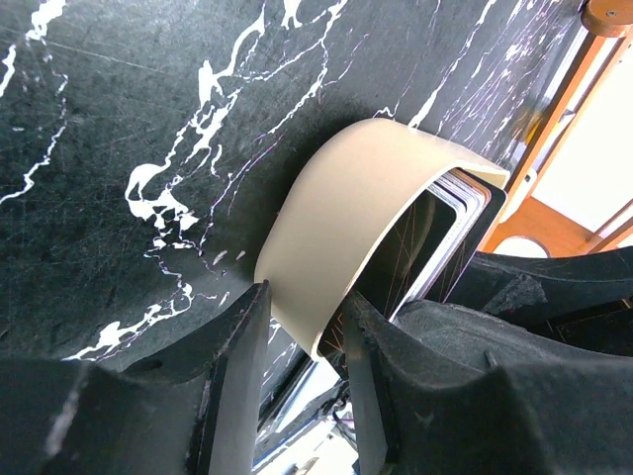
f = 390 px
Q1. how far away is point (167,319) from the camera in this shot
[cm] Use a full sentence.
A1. Seen from the camera, point (167,319) lies at a depth of 14 centimeters.

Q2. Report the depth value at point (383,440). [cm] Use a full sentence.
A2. In this image, the depth of point (383,440) is roughly 7 centimeters.

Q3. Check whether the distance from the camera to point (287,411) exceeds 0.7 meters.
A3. no

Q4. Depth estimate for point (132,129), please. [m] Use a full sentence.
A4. The camera sees point (132,129) at a depth of 0.09 meters.

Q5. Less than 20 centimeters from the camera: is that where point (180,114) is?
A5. yes

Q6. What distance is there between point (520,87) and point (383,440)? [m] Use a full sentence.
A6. Point (520,87) and point (383,440) sit about 0.34 meters from each other.

